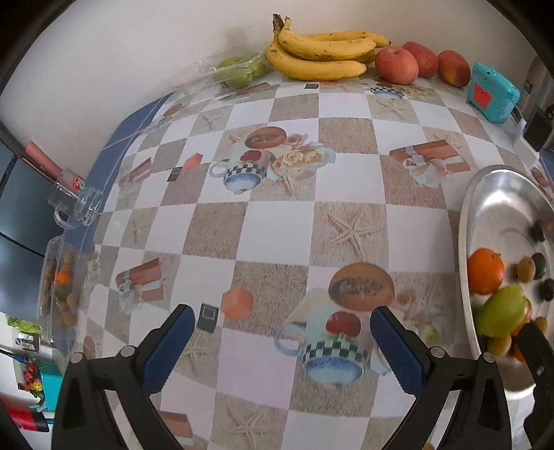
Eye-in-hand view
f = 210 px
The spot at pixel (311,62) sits 244 mm from the camera.
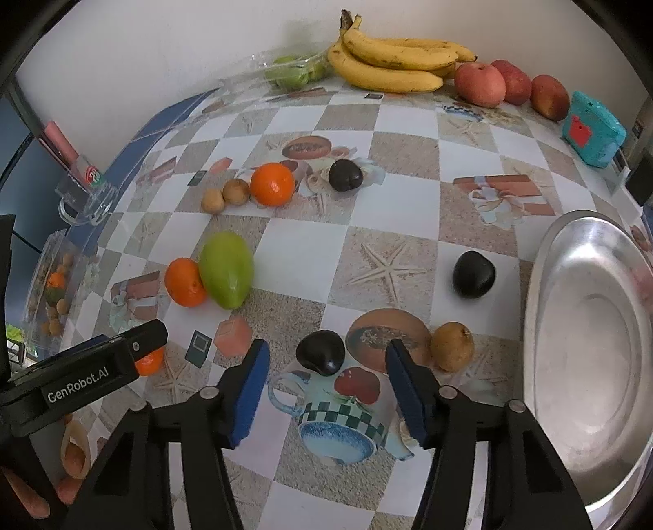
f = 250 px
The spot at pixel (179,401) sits 151 mm from the camera.
